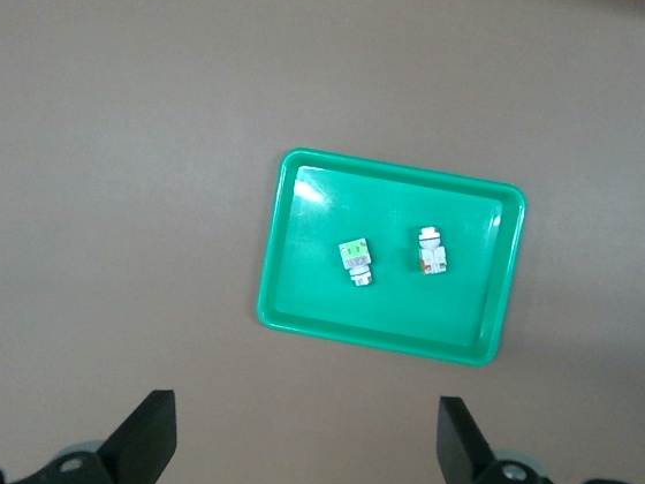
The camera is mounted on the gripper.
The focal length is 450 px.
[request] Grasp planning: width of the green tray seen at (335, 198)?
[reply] ~33.8 centimetres.
